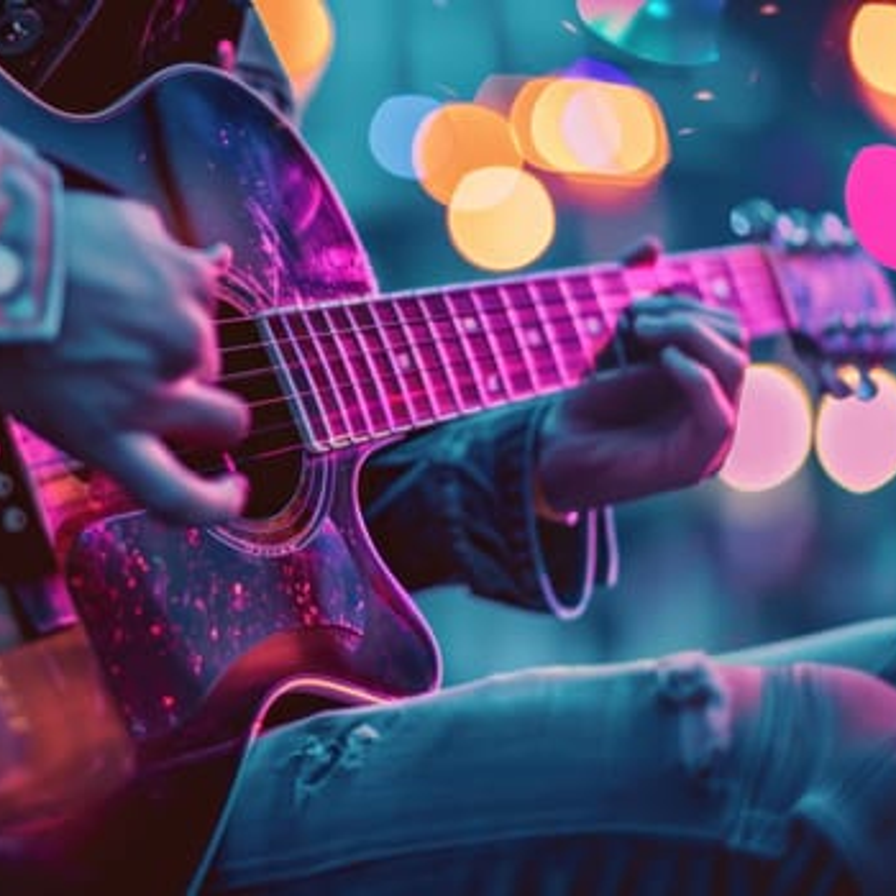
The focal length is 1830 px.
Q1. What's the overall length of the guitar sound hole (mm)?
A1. roughly 87 mm

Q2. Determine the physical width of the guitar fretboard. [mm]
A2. roughly 56 mm

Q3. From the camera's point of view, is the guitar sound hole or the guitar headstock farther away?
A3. the guitar headstock

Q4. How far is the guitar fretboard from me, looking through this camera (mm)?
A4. roughly 867 mm

